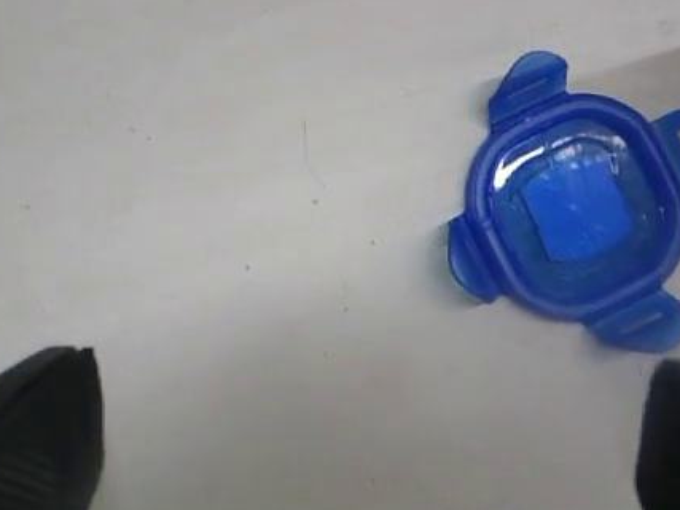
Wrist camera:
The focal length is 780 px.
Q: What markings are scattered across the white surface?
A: Small dark specks
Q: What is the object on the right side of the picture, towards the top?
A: A blue lid with side flaps
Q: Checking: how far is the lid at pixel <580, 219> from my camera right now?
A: Approximately 30.0 centimeters.
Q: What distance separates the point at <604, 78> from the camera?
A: Approximately 30.6 centimeters.
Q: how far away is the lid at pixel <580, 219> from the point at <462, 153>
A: Approximately 5.2 centimeters.
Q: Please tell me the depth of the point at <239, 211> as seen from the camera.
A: Approximately 29.1 centimeters.
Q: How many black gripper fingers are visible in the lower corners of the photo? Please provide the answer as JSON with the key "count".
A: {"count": 2}
